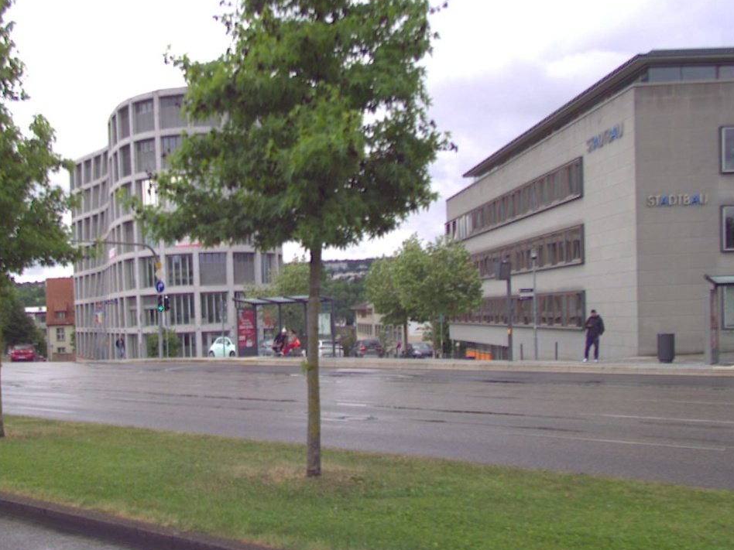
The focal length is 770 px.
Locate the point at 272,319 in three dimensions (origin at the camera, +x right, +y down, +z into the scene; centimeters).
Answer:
(-504, 230, 4109)

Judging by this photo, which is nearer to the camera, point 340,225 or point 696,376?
point 340,225

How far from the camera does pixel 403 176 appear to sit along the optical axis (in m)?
8.01

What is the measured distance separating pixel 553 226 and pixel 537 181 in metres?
3.10

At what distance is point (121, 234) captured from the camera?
74.7 metres

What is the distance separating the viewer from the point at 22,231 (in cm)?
1086

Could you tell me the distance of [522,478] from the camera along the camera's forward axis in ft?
27.0

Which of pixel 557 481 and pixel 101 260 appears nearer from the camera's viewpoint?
pixel 557 481

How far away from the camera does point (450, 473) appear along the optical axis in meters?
8.44

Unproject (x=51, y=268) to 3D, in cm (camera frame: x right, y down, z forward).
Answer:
(-472, -12, 1107)

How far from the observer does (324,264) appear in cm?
777

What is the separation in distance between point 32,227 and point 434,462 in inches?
265

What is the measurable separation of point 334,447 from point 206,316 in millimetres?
61541

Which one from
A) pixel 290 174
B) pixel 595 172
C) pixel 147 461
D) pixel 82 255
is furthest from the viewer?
pixel 595 172

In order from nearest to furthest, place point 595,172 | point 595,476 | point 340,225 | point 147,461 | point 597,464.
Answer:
1. point 340,225
2. point 147,461
3. point 595,476
4. point 597,464
5. point 595,172

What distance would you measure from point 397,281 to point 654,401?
19277 millimetres

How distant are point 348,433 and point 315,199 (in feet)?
23.0

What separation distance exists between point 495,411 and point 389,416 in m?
2.64

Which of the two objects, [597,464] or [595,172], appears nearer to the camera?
[597,464]

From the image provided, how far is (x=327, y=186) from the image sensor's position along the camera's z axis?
7138 millimetres

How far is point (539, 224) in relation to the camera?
46.7 meters

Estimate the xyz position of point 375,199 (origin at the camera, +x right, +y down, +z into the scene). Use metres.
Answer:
(0.06, -0.73, 8.04)

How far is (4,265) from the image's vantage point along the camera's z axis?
10.8 meters
